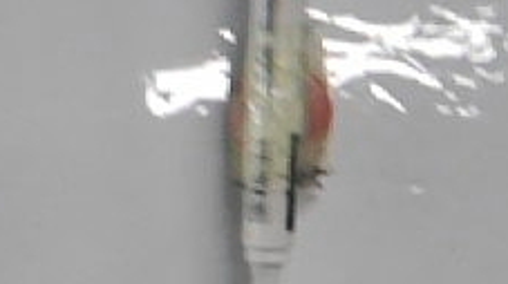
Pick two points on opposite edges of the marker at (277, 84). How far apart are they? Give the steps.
True size ≈ 1.7 cm
Endpoints: (242, 82), (305, 86)
Size in pixels = sqrt((305 - 242)^2 + (86 - 82)^2) = 63 px
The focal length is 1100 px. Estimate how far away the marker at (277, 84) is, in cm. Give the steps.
Distance = focal length * true size / size in pixels = 1100 * 1.7 / 63 = 29.7 cm
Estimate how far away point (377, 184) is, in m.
0.330
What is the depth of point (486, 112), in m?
0.331
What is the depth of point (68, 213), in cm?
31.9
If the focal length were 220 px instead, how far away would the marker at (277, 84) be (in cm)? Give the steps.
Distance = focal length * true size / size in pixels = 220 * 1.7 / 63 = 5.9 cm
